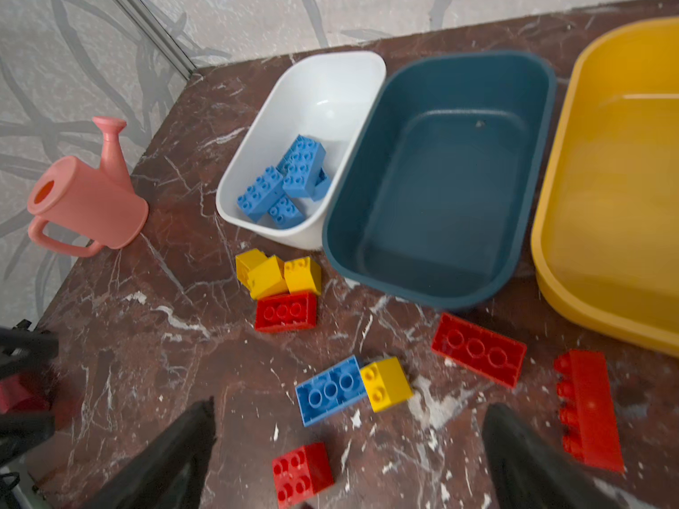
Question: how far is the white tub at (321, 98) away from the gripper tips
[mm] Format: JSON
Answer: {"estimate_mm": 437}

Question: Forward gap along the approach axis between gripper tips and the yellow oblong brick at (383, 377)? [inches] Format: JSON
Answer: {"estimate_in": 4.5}

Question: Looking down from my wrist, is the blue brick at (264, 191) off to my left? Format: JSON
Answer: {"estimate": true}

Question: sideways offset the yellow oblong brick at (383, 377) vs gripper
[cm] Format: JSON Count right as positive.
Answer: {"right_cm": 3.0}

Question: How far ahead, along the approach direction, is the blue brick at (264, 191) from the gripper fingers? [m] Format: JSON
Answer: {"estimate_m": 0.294}

